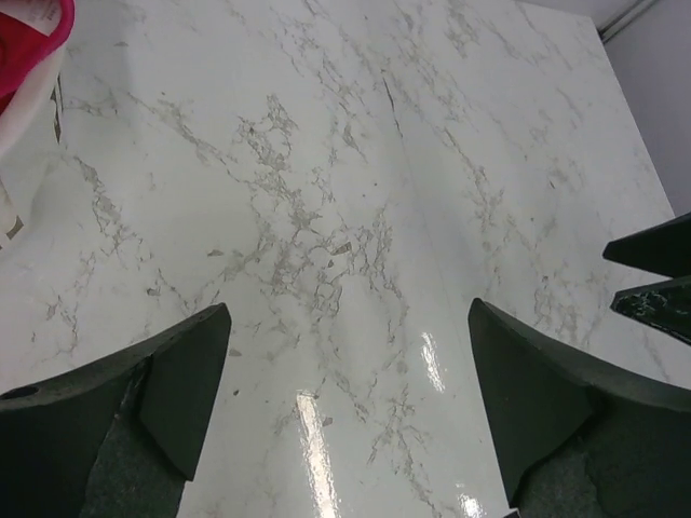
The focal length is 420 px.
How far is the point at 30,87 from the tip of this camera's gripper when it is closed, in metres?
0.199

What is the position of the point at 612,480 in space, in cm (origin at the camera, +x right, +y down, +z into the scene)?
(4.3, 3.6, 6.8)

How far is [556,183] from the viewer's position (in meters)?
0.611

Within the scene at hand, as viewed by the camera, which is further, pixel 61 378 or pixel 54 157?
pixel 54 157

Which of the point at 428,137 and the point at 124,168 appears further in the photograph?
the point at 428,137

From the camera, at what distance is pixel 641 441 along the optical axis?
6.1cm

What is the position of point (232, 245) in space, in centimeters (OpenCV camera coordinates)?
(-11.1, -1.4, 39.5)

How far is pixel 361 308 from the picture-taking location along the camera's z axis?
428mm

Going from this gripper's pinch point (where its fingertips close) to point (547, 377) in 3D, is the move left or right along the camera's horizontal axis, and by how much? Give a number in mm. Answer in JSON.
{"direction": "right", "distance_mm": 44}

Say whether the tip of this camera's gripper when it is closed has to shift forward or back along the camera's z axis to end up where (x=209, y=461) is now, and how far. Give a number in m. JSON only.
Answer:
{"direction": "forward", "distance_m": 0.187}

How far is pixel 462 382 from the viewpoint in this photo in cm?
45.0

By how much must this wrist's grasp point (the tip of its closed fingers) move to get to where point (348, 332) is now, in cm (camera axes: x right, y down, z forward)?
(-0.2, 5.2, 26.6)

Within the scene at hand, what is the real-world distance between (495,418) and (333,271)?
1.024 feet

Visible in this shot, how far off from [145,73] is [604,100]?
72.7cm

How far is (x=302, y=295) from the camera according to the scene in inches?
16.06

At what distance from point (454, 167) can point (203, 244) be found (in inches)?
12.70

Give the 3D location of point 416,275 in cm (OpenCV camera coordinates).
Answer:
(7.1, 1.6, 46.6)

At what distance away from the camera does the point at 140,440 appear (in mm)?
88

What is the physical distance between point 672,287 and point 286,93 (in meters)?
0.399

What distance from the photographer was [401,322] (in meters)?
0.441

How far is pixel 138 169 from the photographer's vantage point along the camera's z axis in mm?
381

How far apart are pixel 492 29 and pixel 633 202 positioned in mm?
357

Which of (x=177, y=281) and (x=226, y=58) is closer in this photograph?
(x=177, y=281)

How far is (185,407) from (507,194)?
0.533 metres

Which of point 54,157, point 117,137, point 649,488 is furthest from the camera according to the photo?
point 117,137

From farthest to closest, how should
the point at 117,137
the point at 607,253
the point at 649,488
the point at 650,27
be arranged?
the point at 650,27
the point at 117,137
the point at 607,253
the point at 649,488

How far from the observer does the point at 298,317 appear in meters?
0.400
